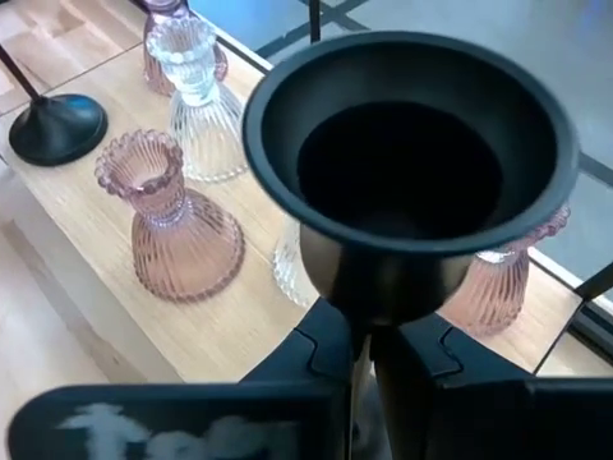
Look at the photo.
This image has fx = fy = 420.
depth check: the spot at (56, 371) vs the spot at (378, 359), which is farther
The spot at (56, 371)

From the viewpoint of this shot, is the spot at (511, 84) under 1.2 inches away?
No

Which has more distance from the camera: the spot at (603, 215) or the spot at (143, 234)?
The spot at (603, 215)

